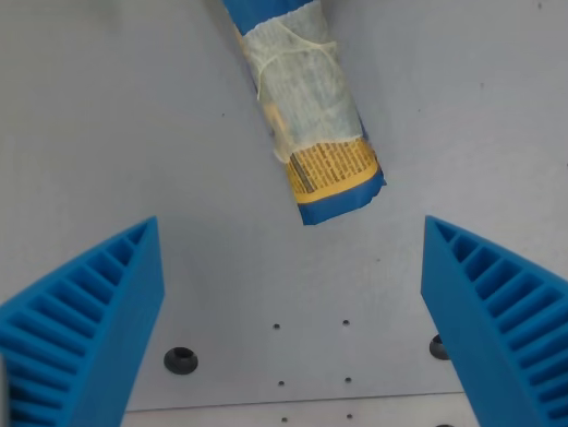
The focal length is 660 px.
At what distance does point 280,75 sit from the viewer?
0.26 metres

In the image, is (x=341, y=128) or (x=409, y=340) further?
(x=409, y=340)

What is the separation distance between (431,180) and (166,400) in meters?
0.18

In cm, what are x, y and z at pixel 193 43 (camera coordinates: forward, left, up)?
(28.6, 3.9, 7.3)

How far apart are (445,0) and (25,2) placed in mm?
175

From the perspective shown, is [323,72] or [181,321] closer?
[323,72]

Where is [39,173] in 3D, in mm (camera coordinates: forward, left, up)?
(310, 113, 19)

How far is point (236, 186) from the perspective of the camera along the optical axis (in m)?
0.31

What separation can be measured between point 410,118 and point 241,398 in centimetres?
17.7

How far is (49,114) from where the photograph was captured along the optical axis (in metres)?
0.30

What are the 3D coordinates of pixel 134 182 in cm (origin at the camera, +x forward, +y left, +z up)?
(31.1, 7.0, 1.4)

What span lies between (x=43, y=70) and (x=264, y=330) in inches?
6.46

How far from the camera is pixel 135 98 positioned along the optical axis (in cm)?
29.6

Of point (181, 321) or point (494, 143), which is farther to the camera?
point (181, 321)

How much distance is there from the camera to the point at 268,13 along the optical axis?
0.824 feet

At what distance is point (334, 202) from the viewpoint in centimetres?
29.3

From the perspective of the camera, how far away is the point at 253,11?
0.823 ft

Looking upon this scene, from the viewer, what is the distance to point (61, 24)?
0.928ft

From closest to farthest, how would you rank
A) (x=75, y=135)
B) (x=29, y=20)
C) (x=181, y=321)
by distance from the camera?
(x=29, y=20), (x=75, y=135), (x=181, y=321)

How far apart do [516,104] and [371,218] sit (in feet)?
0.27

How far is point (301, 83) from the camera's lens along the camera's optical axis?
0.26m

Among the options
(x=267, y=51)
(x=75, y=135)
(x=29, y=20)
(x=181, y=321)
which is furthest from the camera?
(x=181, y=321)

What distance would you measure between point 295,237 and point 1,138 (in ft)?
0.47
